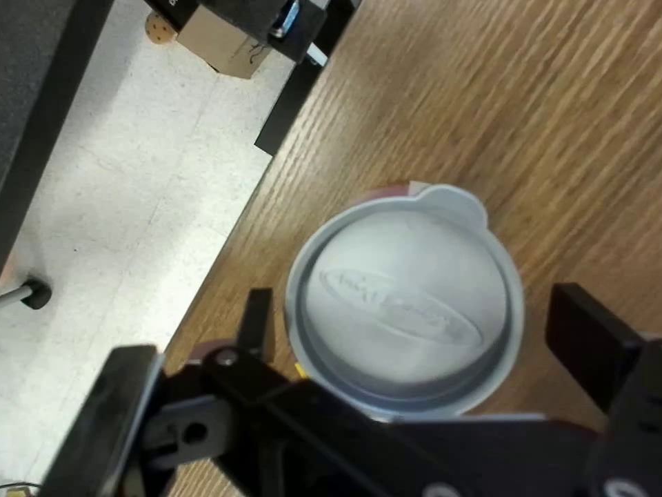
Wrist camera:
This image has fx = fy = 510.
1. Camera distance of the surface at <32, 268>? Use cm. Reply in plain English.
The surface at <32, 268> has a depth from the camera of 108.6 cm.
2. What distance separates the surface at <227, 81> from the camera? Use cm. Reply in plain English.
From the viewpoint of this photo, the surface at <227, 81> is 91.0 cm away.
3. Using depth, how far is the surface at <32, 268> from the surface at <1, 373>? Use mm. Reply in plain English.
The 3D distance between the surface at <32, 268> and the surface at <1, 373> comes to 281 mm.
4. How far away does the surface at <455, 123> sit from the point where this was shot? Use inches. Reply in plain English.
The camera sees the surface at <455, 123> at a depth of 7.4 in.
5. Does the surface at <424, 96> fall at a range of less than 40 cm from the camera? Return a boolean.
true
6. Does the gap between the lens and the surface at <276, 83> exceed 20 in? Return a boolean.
true
